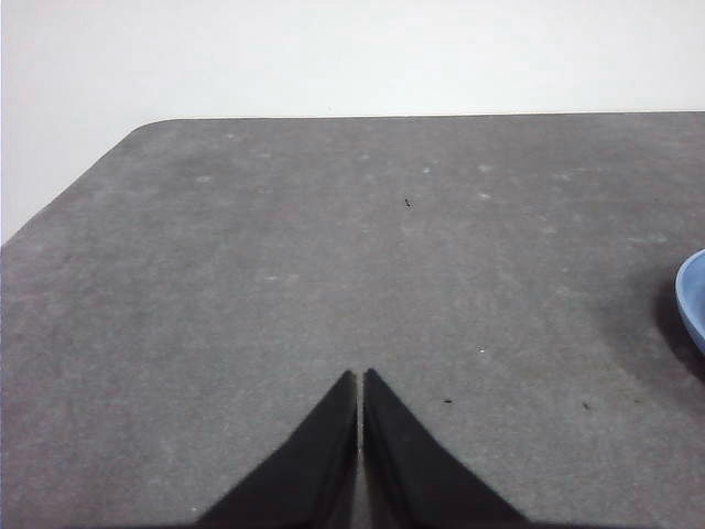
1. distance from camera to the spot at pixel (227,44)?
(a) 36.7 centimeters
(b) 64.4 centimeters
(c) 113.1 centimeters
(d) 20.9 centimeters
b
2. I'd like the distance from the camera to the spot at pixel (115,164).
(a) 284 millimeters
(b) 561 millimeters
b
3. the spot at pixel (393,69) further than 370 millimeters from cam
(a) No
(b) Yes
b
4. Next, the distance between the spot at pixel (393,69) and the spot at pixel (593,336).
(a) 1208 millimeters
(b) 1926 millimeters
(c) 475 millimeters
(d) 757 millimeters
c
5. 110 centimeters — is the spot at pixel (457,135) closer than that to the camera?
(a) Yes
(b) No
a
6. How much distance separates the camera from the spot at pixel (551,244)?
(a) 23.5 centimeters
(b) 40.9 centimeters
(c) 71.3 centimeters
b
